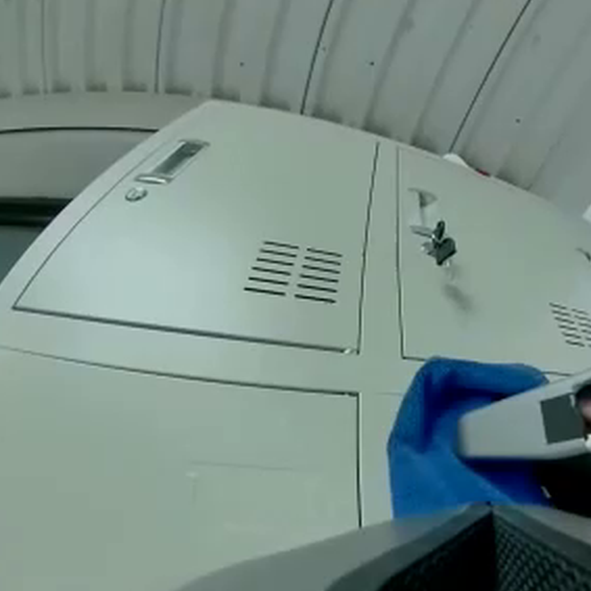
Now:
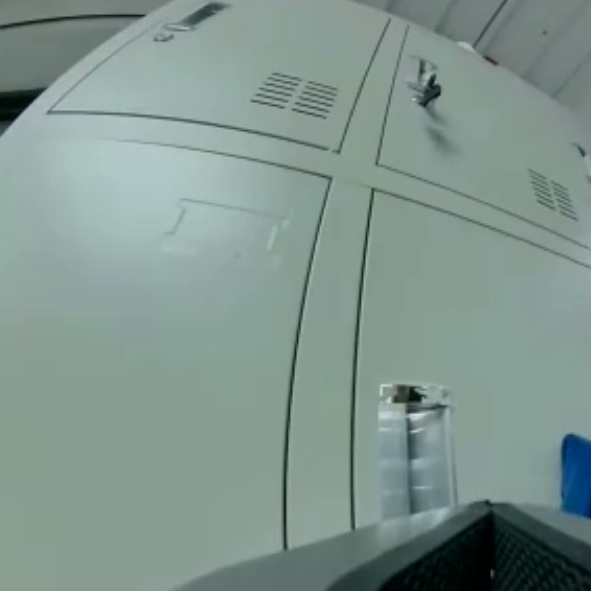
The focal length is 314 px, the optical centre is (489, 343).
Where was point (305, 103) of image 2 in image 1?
[309, 283]
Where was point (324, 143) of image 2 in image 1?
[339, 341]
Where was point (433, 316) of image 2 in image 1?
hidden
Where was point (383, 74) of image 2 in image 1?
[385, 222]
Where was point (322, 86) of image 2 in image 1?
[323, 254]
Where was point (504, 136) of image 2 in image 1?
[517, 269]
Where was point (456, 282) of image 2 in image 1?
hidden
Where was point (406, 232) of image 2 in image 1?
hidden
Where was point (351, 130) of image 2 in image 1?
[366, 314]
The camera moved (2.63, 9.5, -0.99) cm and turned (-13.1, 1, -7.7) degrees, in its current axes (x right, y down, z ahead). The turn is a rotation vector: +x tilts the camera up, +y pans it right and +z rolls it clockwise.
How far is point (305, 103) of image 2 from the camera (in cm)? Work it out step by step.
Same point in image 1: (309, 283)
Lens distortion: too large to triangulate
Depth ≈ 20.8 cm
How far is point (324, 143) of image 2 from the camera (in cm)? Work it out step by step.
Same point in image 1: (339, 341)
Lens distortion: too large to triangulate
Depth ≈ 20.4 cm
